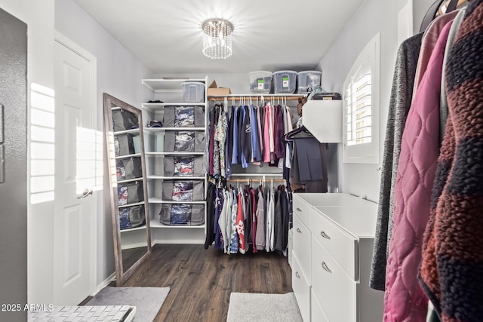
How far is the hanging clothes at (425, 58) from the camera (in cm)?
54.6
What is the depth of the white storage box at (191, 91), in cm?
335.2
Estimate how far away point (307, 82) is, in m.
3.258
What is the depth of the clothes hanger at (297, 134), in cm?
251.8
